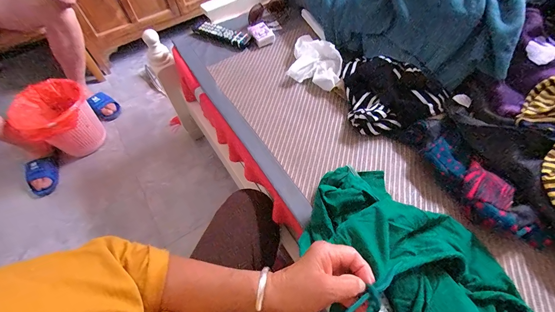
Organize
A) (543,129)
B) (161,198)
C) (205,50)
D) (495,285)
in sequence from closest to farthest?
(495,285), (543,129), (205,50), (161,198)

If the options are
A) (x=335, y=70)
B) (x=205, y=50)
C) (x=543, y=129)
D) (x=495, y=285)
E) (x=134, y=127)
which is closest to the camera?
(x=495, y=285)

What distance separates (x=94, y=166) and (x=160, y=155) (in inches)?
9.41

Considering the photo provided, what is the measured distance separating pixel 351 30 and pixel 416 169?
374 mm

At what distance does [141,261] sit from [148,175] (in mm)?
844

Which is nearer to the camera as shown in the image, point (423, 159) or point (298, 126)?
point (423, 159)

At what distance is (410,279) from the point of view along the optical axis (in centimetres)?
39.7

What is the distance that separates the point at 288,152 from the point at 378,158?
18.6 cm

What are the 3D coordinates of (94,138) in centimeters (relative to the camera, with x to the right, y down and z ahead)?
(-70.6, -6.9, 106.2)

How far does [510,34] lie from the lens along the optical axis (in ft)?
1.599

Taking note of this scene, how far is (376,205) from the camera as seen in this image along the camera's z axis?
1.307 feet

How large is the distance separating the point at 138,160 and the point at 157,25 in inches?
26.68

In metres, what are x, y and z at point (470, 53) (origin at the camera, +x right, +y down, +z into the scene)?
(0.367, -0.195, 0.522)

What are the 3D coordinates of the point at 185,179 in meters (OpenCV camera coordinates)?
(-0.361, 0.094, 1.079)

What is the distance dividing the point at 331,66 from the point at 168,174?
0.751 metres

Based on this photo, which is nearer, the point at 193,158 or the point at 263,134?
the point at 263,134

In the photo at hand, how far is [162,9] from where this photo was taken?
127.7 centimetres

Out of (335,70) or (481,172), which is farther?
(335,70)

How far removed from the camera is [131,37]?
131.1 cm

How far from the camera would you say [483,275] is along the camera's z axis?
0.422 metres

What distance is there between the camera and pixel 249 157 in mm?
664

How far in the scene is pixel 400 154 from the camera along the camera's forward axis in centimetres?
56.4

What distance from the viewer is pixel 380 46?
0.638 meters
